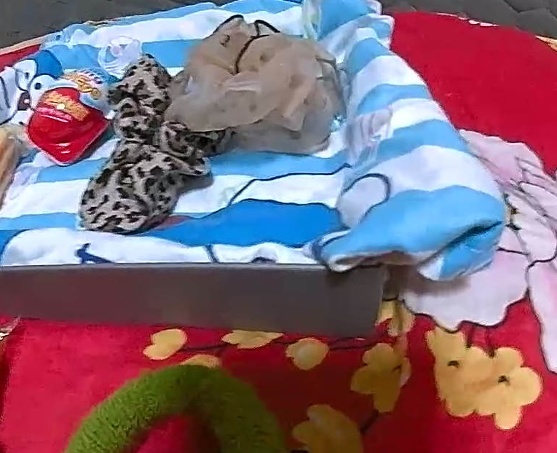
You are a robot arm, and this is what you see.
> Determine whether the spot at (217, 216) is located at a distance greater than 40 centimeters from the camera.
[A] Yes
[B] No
B
